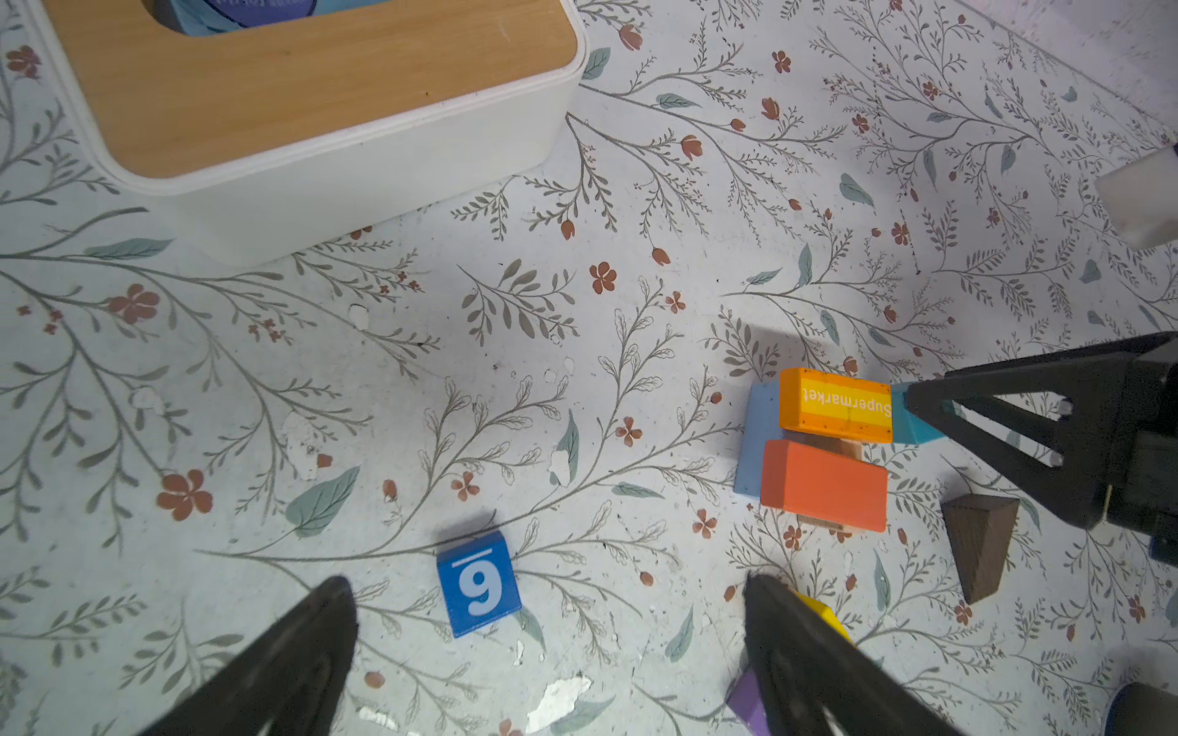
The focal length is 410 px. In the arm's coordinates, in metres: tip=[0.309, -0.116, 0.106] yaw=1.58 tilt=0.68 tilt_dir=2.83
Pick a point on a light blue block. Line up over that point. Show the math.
Light blue block: pixel (476, 573)
Where the gripper would land: (495, 521)
Error right in the picture ≈ -0.009 m
Error up in the picture ≈ -0.017 m
Picture right, in the arm's axes = (cos(yaw), sin(yaw)) = (cos(1.58), sin(1.58)) = (-0.009, 1.000)
Picture up, in the arm's axes = (-sin(yaw), cos(yaw)) = (-1.000, -0.009)
Move = error right * picture right + error up * picture up = -0.009 * (-0.009, 1.000) + (-0.017) * (-1.000, -0.009) = (0.017, -0.009) m
Target = tip + move = (0.309, -0.116) + (0.017, -0.009) = (0.326, -0.125) m
Length of the move = sqrt(0.017^2 + (-0.009)^2) = 0.019 m
Lined up to begin with (within 0.02 m)? 0.019 < 0.02, so yes
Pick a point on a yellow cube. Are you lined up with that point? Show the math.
Yellow cube: pixel (832, 405)
Where the gripper would land: (495, 521)
Error right in the picture ≈ 0.159 m
Error up in the picture ≈ 0.051 m
Picture right, in the arm's axes = (cos(yaw), sin(yaw)) = (cos(1.58), sin(1.58)) = (-0.009, 1.000)
Picture up, in the arm's axes = (-sin(yaw), cos(yaw)) = (-1.000, -0.009)
Move = error right * picture right + error up * picture up = 0.159 * (-0.009, 1.000) + 0.051 * (-1.000, -0.009) = (-0.052, 0.159) m
Target = tip + move = (0.309, -0.116) + (-0.052, 0.159) = (0.257, 0.043) m
Length of the move = sqrt((-0.052)^2 + 0.159^2) = 0.167 m
Lined up (within 0.02 m)? 0.167 >= 0.02, so no
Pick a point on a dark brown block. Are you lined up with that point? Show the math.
Dark brown block: pixel (979, 517)
Where the gripper would land: (495, 521)
Error right in the picture ≈ 0.290 m
Error up in the picture ≈ -0.009 m
Picture right, in the arm's axes = (cos(yaw), sin(yaw)) = (cos(1.58), sin(1.58)) = (-0.009, 1.000)
Picture up, in the arm's axes = (-sin(yaw), cos(yaw)) = (-1.000, -0.009)
Move = error right * picture right + error up * picture up = 0.290 * (-0.009, 1.000) + (-0.009) * (-1.000, -0.009) = (0.006, 0.290) m
Target = tip + move = (0.309, -0.116) + (0.006, 0.290) = (0.315, 0.174) m
Length of the move = sqrt(0.006^2 + 0.290^2) = 0.290 m
Lined up (within 0.02 m)? 0.290 >= 0.02, so no
